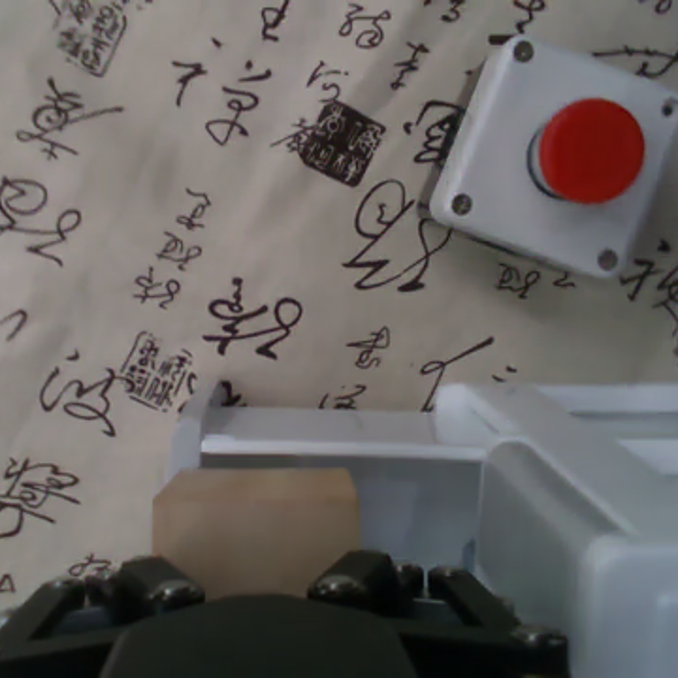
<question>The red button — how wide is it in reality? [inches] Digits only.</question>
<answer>1.3</answer>
